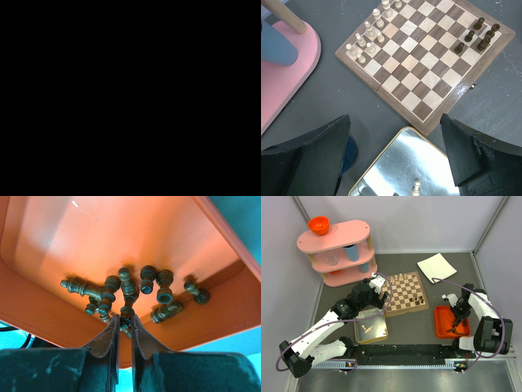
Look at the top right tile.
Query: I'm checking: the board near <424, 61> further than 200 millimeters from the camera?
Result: Yep.
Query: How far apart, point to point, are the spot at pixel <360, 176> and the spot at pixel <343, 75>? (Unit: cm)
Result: About 24.1 centimeters apart.
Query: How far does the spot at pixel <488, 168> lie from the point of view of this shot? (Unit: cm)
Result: Estimated at 7.2 centimeters.
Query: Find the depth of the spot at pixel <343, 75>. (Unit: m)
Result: That's 0.394 meters.
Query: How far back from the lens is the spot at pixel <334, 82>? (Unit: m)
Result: Somewhere near 0.394 meters.
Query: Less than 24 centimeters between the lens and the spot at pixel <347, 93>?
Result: Nope.
